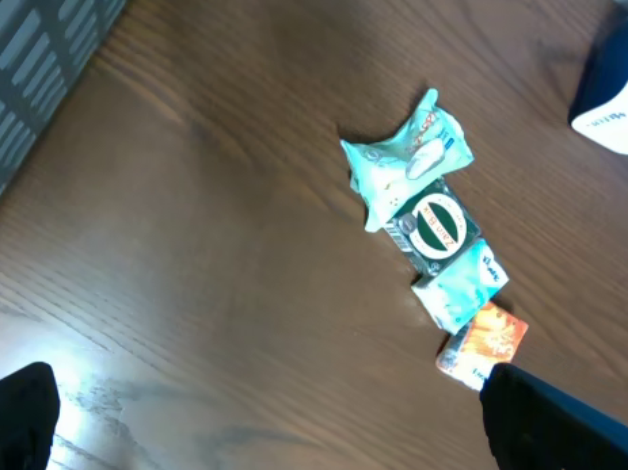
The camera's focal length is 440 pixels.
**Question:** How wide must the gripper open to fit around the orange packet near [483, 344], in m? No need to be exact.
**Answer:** 0.05 m

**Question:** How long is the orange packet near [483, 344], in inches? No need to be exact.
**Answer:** 3 in

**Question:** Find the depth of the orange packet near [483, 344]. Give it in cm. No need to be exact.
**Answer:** 38 cm

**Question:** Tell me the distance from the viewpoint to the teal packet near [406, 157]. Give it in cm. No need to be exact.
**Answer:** 36 cm

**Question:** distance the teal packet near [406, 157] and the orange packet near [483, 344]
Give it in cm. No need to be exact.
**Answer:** 18 cm

